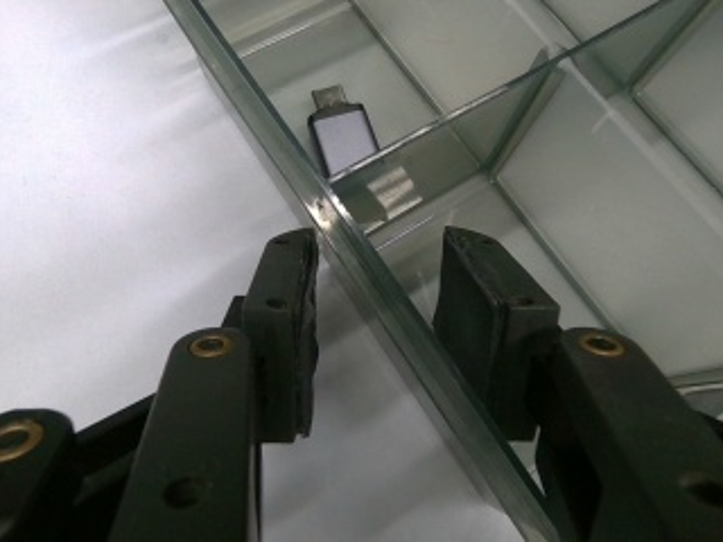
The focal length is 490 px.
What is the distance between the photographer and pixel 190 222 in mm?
116

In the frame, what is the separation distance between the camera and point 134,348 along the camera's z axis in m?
0.106

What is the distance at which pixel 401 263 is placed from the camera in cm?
11.5

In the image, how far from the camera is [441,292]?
0.091 meters

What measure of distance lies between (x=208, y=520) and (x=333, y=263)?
0.075 m

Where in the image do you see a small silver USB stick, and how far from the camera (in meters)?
(342, 136), 0.116 meters

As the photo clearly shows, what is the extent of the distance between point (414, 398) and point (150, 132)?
92mm

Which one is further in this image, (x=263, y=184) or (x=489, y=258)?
(x=263, y=184)

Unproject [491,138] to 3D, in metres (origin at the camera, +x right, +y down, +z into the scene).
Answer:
(0.027, -0.027, 0.103)

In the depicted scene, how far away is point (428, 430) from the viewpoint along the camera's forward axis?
0.344ft

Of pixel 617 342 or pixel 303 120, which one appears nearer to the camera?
pixel 617 342

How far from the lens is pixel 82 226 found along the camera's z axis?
11.3 centimetres

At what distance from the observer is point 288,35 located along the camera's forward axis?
134mm

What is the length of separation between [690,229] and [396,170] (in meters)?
0.049

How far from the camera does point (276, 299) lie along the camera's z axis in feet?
0.227

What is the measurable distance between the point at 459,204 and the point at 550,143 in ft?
0.090

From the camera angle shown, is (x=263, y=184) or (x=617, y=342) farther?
(x=263, y=184)

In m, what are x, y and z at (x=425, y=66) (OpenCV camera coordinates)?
(0.016, -0.052, 0.126)
